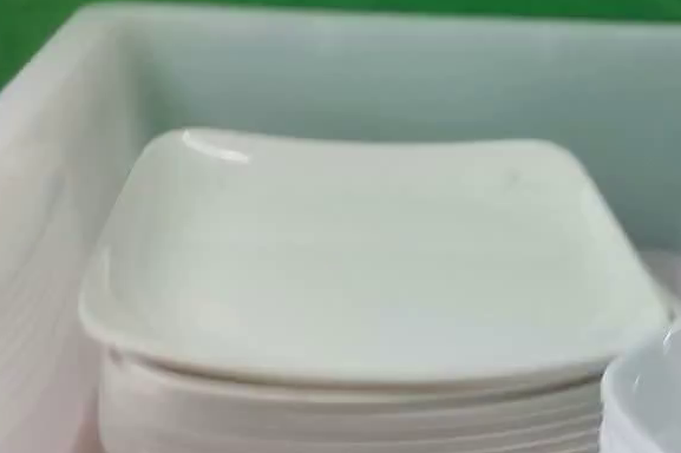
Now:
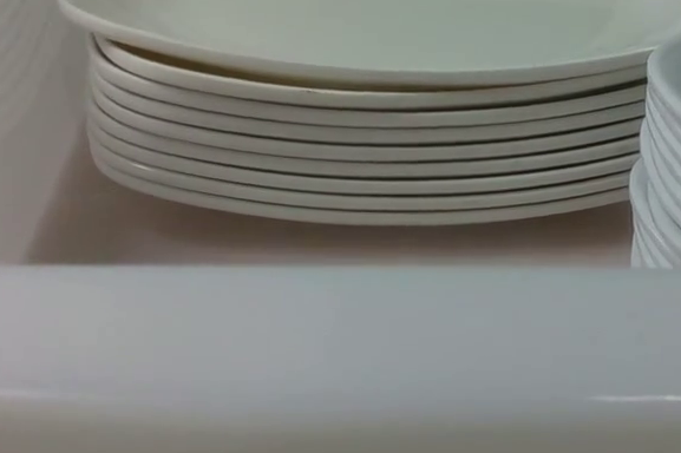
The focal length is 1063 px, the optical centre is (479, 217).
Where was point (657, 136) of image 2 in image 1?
[614, 447]
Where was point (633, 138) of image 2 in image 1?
[596, 428]
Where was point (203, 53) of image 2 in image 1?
[210, 364]
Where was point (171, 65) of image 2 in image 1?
[181, 373]
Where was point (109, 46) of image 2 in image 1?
[126, 357]
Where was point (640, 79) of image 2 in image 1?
[600, 376]
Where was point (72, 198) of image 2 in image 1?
out of view
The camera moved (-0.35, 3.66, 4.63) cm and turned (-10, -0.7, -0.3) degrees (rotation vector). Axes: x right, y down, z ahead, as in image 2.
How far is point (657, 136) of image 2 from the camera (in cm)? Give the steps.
In image 1: (614, 447)
Lens distortion: small
Corrected for the turn = (614, 447) rotated by (10, 0.7, 0.3) degrees = (623, 259)
Disparity in y = 259 - 136 = 123 px
Pixels from centre = 259 - 217 = 42 px
Depth = (focal length × move down - pixels from centre × move ahead) / disparity = (1063 × 3.66 - 42 × 4.63) / 123 = (3890.58 - 194.46) / 123 = 3696.12 / 123 = 30.0 cm
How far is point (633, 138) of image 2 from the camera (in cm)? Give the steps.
In image 1: (596, 428)
Lens distortion: small
Corrected for the turn = (596, 428) rotated by (10, 0.7, 0.3) degrees = (606, 241)
Disparity in y = 241 - 138 = 103 px
Pixels from centre = 241 - 217 = 24 px
Depth = (focal length × move down - pixels from centre × move ahead) / disparity = (1063 × 3.66 - 24 × 4.63) / 103 = (3890.58 - 111.12) / 103 = 3779.46 / 103 = 36.7 cm
